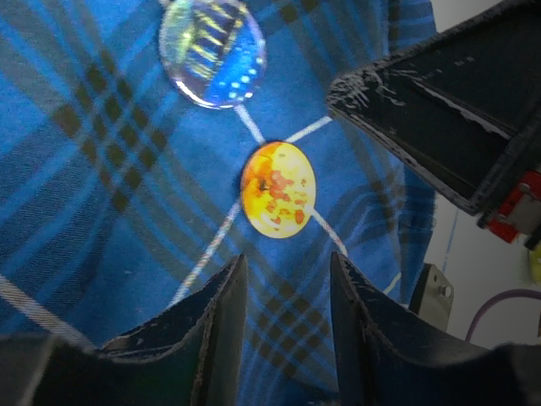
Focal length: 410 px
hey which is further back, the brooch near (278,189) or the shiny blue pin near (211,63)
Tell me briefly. The brooch, by depth.
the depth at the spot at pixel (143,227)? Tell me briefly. That's 137mm.
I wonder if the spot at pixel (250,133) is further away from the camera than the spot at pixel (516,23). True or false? true
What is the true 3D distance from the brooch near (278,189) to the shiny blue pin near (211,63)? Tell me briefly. Looks like 61mm.
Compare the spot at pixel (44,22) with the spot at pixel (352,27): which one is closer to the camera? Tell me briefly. The spot at pixel (44,22), it seems.
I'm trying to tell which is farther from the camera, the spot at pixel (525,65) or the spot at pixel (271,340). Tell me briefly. The more distant is the spot at pixel (271,340).
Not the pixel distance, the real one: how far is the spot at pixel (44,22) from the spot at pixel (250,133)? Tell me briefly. About 86mm.
